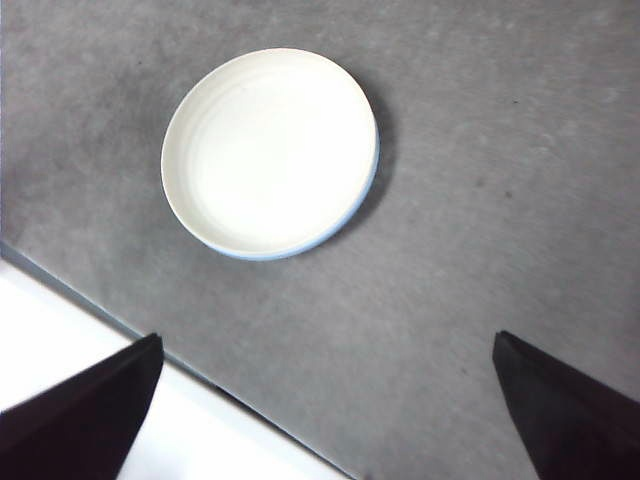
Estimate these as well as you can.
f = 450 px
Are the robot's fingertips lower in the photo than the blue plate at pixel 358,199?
Yes.
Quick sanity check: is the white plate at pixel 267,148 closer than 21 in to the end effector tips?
Yes
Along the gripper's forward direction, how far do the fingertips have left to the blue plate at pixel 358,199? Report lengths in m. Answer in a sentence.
Along the tool axis, the blue plate at pixel 358,199 sits beyond the tool tip by 0.260 m.
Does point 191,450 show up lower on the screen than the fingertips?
Yes.
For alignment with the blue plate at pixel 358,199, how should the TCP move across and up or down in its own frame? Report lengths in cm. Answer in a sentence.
In the gripper's frame, pointing the fingers straight at the blue plate at pixel 358,199 calls for a shift of 2.5 cm to the right and 3.4 cm down.
